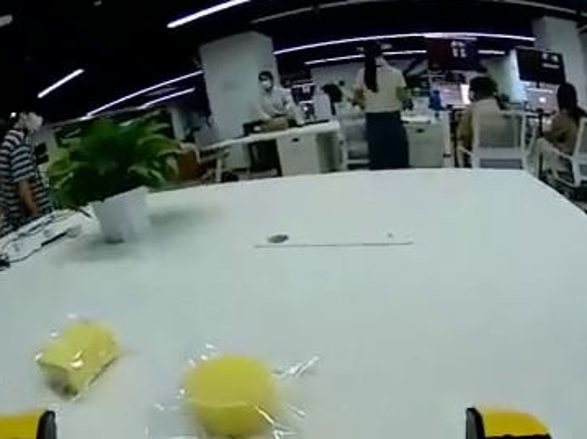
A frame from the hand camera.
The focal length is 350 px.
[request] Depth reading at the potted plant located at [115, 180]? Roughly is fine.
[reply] It's about 761 millimetres away.
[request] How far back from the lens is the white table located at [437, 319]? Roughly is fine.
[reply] Somewhere near 361 millimetres.
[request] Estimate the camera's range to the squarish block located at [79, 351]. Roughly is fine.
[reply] The depth is 319 millimetres.
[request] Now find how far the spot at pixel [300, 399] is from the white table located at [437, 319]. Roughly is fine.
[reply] Around 186 millimetres, point to point.
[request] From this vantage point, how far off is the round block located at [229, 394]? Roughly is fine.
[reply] About 249 millimetres from the camera.
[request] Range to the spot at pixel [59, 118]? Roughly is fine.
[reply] That's 5150 millimetres.
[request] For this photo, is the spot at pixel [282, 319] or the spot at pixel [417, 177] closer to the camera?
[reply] Going with the spot at pixel [282, 319].
